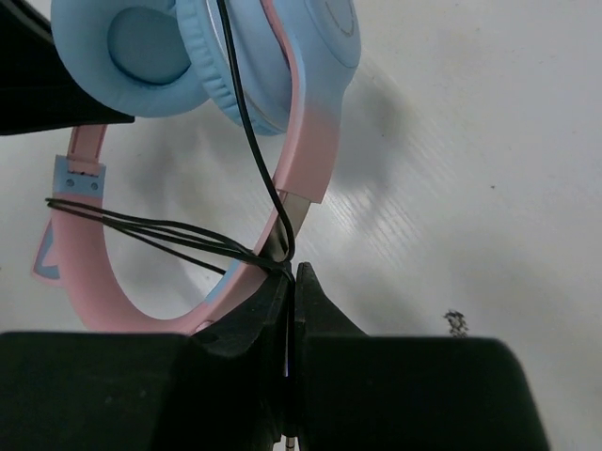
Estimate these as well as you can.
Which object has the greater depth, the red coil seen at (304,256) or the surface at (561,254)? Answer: I can't spot any red coil.
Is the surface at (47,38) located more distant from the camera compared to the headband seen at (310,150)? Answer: Yes
